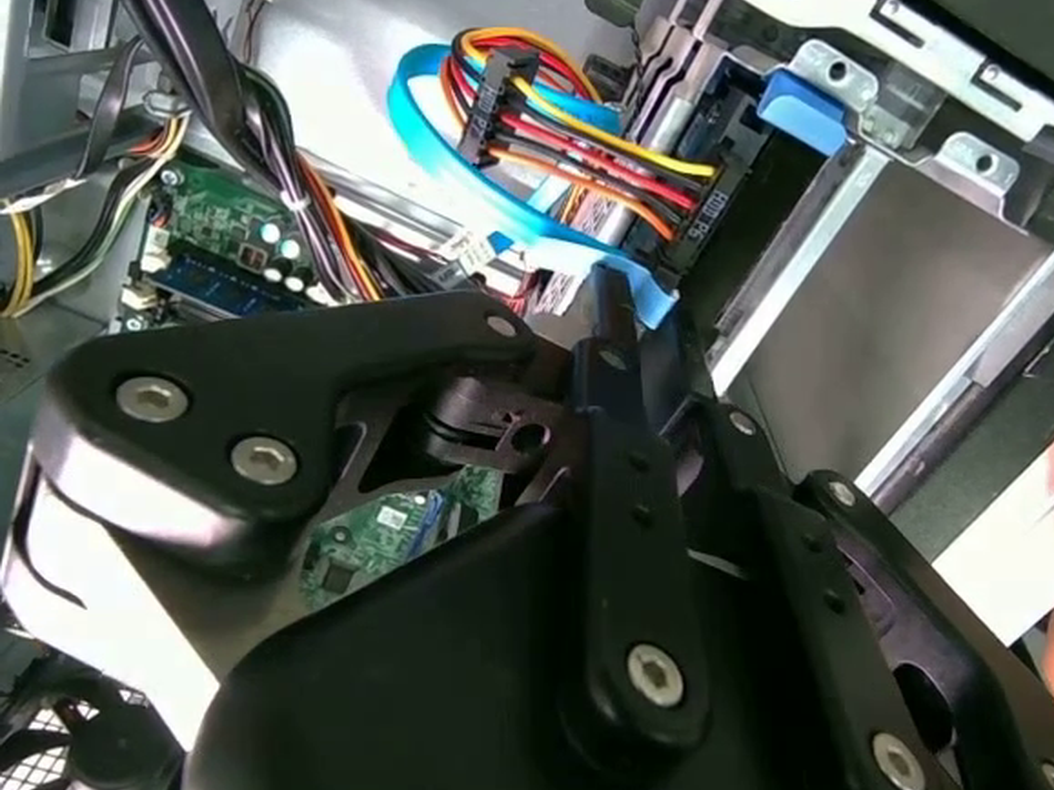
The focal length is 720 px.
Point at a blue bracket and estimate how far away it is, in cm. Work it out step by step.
Location: (794, 108)
Edge pixels: (767, 90), (847, 137)
Size in pixels = √((847 − 767)² + (137 − 90)²) = 93 px
Actual size ≈ 1.7 cm
Distance from the camera = focal length × actual size ÷ size in pixels = 720 × 1.7 ÷ 93 = 13.2 cm
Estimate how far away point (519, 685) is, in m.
0.066
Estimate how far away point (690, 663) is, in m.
0.067
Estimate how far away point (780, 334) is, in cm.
29.3
